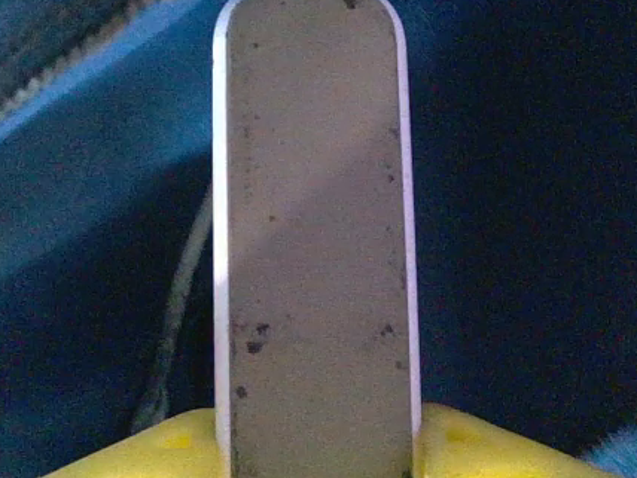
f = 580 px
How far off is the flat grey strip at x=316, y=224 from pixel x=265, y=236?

roughly 0.7 centimetres

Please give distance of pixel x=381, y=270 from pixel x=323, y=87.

2.8 centimetres

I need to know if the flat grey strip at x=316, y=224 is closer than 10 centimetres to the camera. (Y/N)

Y.

